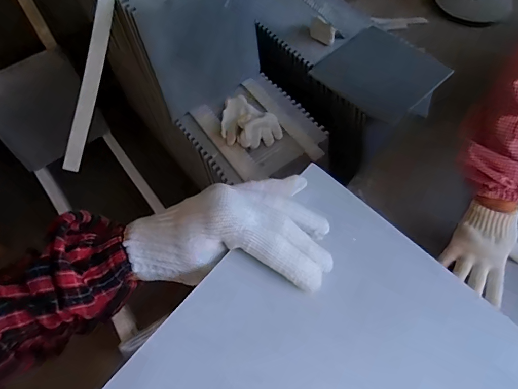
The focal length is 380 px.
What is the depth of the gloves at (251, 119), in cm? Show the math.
Edges: (221, 129), (282, 129)
True size ≈ 16.2 cm
Size in the image = 282 − 221 = 61 px
Distance from the camera = focal length × true size / size in the image = 380 × 16.2 / 61 = 100.9 cm
